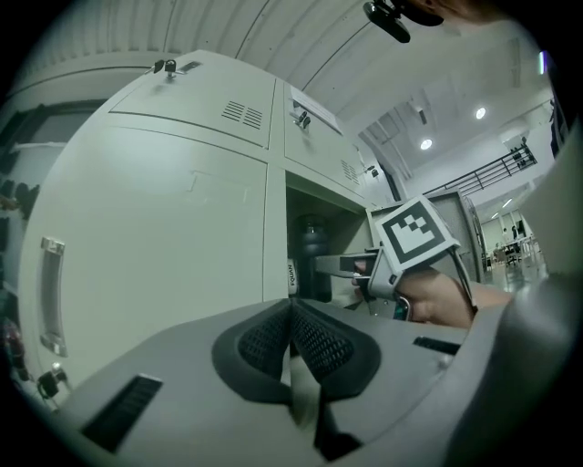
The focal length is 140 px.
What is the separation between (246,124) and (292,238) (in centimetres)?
23.9

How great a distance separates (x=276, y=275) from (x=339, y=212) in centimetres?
35.0

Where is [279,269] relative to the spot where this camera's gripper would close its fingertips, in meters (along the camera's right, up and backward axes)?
(-0.023, 0.011, -0.041)

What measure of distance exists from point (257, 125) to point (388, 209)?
34.8 centimetres

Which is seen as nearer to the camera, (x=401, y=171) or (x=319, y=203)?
(x=319, y=203)

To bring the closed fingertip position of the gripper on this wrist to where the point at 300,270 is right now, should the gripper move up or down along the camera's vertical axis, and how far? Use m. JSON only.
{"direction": "down", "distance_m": 0.029}

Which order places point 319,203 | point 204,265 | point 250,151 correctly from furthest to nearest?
point 319,203 > point 250,151 > point 204,265

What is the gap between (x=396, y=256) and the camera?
12.1 cm

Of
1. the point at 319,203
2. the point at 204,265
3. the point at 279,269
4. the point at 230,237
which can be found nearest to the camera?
the point at 204,265

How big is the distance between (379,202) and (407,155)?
5.860 m

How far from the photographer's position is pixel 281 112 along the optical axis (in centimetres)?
25.9

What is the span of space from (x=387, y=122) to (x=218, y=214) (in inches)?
221.14

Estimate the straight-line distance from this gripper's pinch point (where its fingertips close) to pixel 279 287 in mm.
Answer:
42

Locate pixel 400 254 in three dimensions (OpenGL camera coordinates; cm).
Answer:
(11.0, -2.3, -11.8)

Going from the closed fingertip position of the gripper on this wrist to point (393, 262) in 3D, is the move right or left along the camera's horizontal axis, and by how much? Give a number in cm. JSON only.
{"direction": "right", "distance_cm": 9.6}

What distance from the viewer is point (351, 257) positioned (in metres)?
0.169

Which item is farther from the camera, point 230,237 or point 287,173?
point 287,173

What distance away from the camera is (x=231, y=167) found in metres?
0.152

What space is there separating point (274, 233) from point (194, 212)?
8.9 centimetres

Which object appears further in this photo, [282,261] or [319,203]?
[319,203]

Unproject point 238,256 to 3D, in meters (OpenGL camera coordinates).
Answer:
(-0.054, -0.024, -0.130)

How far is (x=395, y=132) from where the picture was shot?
3378 millimetres

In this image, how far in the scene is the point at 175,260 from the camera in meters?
0.097

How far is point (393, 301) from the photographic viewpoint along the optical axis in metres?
0.127

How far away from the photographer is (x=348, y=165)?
0.363 metres

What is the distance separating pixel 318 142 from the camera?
0.302 meters

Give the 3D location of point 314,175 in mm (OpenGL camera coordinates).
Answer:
(41, 105, -244)
